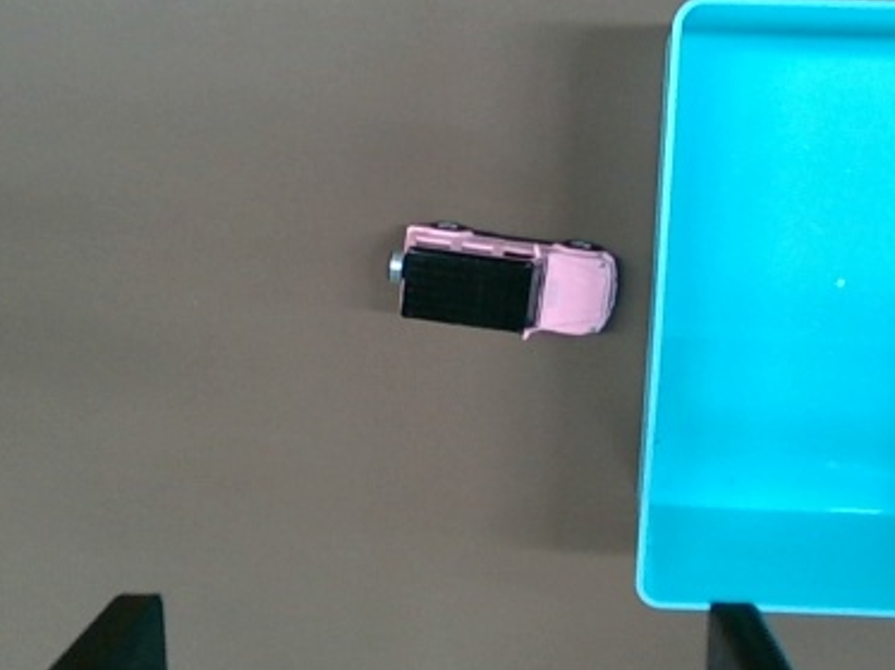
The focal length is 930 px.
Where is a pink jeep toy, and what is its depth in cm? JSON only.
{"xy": [460, 276], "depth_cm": 51.5}
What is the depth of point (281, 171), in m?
0.553
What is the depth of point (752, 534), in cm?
55.1
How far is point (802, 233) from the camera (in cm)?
54.7
